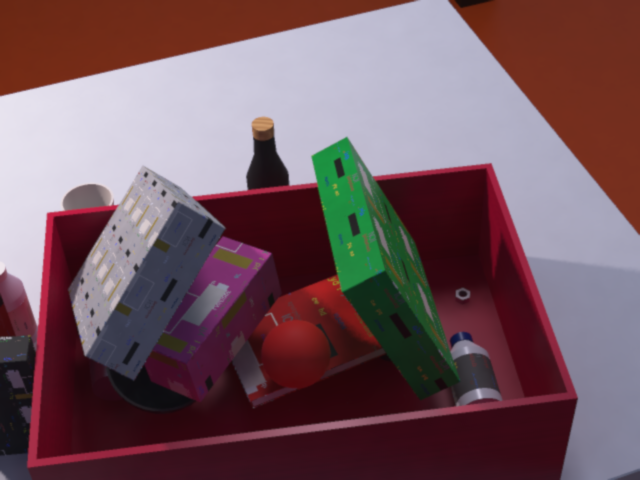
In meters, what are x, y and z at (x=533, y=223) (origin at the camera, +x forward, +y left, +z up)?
(1.631, -0.321, 0.025)

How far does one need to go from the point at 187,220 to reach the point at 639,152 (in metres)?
2.30

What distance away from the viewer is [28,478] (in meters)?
1.34

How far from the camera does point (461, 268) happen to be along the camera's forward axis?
1.57 metres

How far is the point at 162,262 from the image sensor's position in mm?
1156

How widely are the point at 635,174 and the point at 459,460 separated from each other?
6.734 feet

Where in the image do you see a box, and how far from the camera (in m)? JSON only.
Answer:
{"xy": [382, 270], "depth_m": 1.167}

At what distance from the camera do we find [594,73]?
345.7cm

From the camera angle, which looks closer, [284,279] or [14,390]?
[14,390]

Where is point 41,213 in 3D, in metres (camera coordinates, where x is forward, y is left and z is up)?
(1.685, 0.433, 0.041)

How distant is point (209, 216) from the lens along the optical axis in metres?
1.20

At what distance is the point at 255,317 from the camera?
1351 mm

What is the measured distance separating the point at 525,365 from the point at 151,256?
51.4cm

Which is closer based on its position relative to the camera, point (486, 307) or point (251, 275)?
point (251, 275)

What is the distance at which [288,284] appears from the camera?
1556 millimetres

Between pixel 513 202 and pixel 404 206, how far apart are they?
24.6 centimetres

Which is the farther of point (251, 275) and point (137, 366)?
point (251, 275)

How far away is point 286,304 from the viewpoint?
4.785 ft
